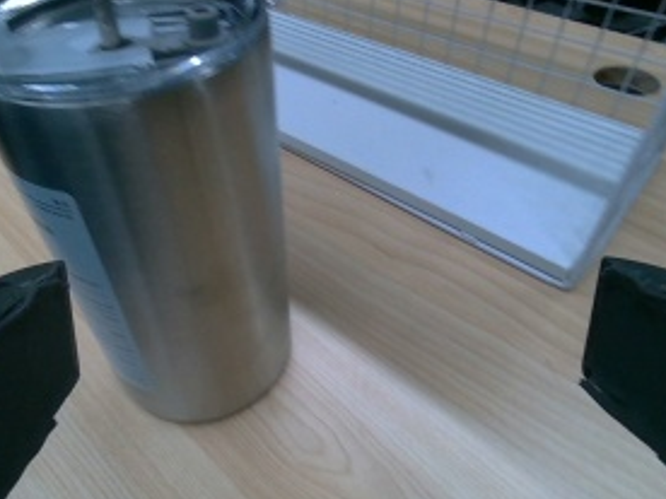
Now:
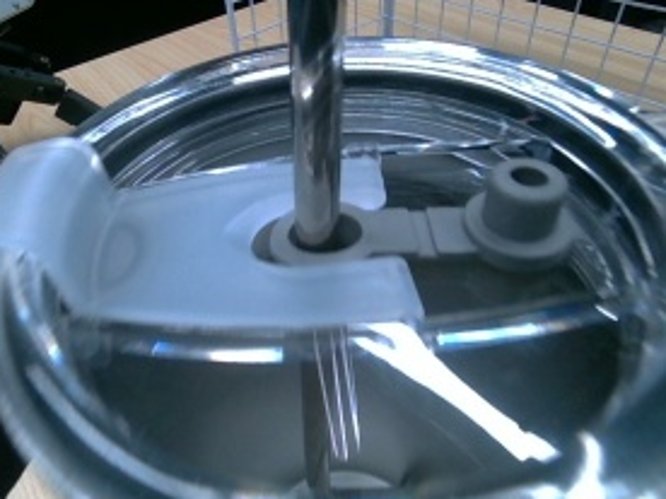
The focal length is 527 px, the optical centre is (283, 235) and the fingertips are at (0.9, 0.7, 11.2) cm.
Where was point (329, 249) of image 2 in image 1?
[119, 47]
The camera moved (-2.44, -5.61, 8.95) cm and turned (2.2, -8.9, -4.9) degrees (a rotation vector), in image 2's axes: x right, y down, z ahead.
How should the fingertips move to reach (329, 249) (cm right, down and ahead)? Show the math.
Match in image 1: (119, 47)
Lens distortion: small
Without the rotation = (119, 47) rotated by (-2.2, 8.9, 4.9) degrees = (222, 66)
Shift in y = 66 - 249 = -183 px
Pixels from centre = 66 - 235 = -169 px
Depth = (focal length · move down - pixels from centre · move ahead) / shift = (527 · (-5.61) - (-169) · 8.95) / (-183) = (-2956.47 - (-1512.55)) / (-183) = -1443.92 / (-183) = 7.9 cm
Right of the camera = (x - centre x) · depth / focal length = (329 - 283) · 7.9 / 527 = 0.7 cm
Down from the camera = (y - centre y) · depth / focal length = (249 - 235) · 7.9 / 527 = 0.2 cm
From the fingertips = (right, down, depth) - fingertips = (0.7, 0.2, 7.9) - (0.9, 0.7, 11.2) = (-0.2, -0.5, -3.3) cm
Between the fingers? maybe
